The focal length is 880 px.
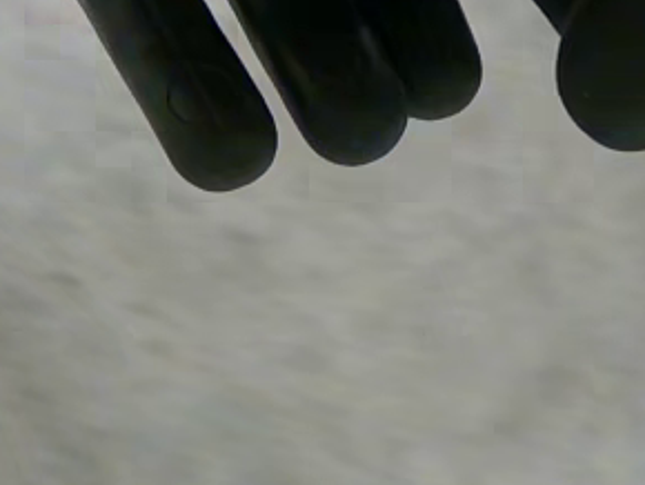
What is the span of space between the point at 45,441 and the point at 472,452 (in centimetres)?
32.5

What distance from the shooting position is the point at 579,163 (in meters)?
0.869

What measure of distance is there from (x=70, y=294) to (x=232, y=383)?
12.9cm

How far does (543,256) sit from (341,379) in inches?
9.57

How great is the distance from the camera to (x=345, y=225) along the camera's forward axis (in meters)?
0.740

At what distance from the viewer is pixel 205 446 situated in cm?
64.2

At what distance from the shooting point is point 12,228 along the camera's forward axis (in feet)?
2.084

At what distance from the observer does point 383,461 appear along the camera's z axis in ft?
2.259

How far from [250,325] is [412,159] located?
22.0 cm

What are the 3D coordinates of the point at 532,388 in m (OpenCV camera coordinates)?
(0.186, 0.128, 0.763)

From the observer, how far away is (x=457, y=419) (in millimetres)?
725

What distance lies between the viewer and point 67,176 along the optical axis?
661 millimetres

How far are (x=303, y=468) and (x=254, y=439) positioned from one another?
0.141 ft

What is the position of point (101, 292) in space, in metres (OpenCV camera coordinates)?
(-0.152, 0.034, 0.645)

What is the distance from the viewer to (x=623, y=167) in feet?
2.930

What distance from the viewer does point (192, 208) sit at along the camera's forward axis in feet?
2.266

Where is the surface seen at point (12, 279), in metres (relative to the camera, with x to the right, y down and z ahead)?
(-0.205, 0.023, 0.625)

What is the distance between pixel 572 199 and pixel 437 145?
0.521 ft
